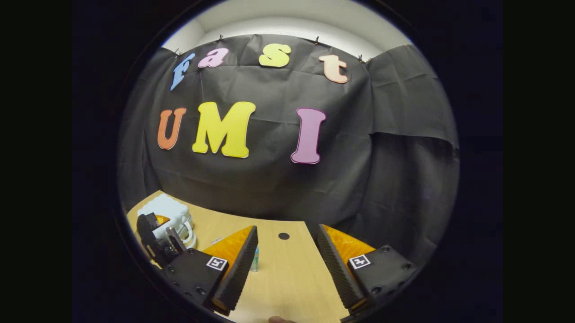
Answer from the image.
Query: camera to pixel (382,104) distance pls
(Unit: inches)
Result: ~27.5in
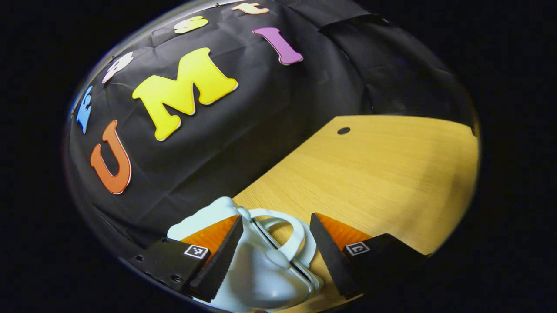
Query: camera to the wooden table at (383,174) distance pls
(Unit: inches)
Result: ~12.0in
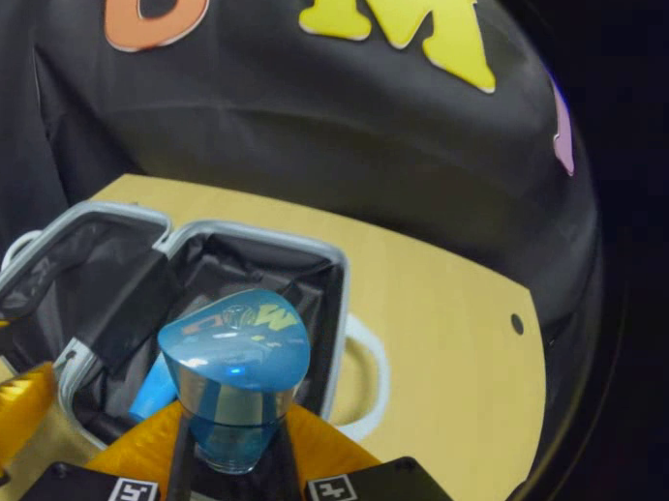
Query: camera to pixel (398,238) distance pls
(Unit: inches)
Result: ~22.3in
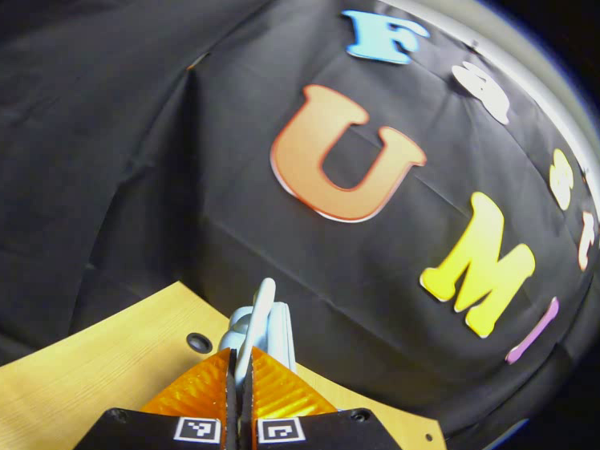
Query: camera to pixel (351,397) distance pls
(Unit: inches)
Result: ~22.8in
